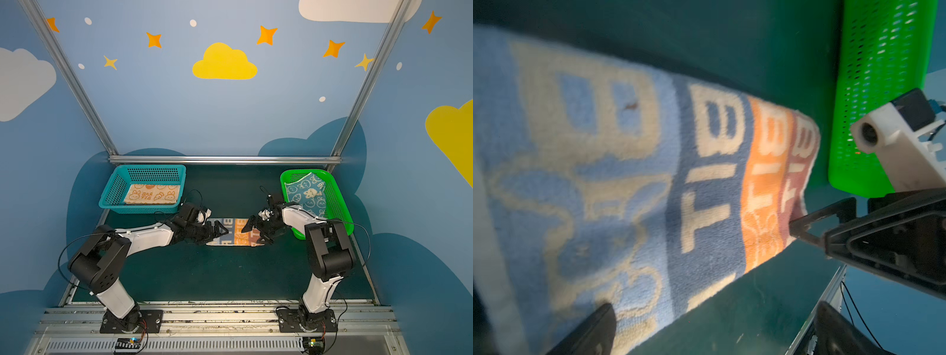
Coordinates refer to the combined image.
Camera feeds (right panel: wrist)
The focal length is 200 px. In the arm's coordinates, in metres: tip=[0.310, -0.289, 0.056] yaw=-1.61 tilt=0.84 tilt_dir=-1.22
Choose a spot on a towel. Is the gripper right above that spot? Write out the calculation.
Towel: pixel (618, 154)
Where the gripper would land: (674, 269)
Offset right in the image ≈ -0.026 m
Offset up in the image ≈ 0.064 m
Image right, in the arm's axes = (cos(yaw), sin(yaw)) = (cos(-1.61), sin(-1.61)) = (-0.039, -0.999)
Image up, in the arm's axes = (-sin(yaw), cos(yaw)) = (0.999, -0.039)
Move = offset right * image right + offset up * image up = -0.026 * (-0.039, -0.999) + 0.064 * (0.999, -0.039) = (0.065, 0.023) m
New position = tip + move = (0.310, -0.289) + (0.065, 0.023) = (0.375, -0.266) m
Distance to move = sqrt(0.065^2 + 0.023^2) = 0.069 m
Lined up (within 0.02 m)? 0.069 >= 0.02, so no
